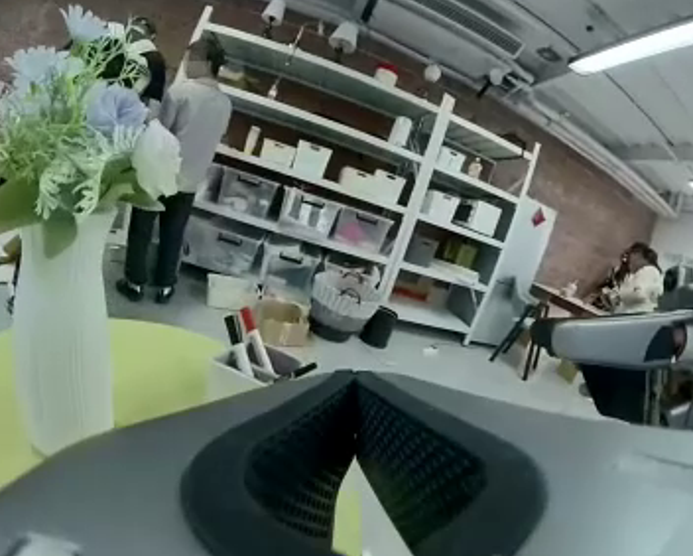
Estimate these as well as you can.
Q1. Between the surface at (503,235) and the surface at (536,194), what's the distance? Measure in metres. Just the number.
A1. 1.15

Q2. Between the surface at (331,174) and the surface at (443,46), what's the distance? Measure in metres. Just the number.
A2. 1.52

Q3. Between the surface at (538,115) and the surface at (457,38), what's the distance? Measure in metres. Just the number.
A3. 1.31

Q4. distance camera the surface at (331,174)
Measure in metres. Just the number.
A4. 2.46

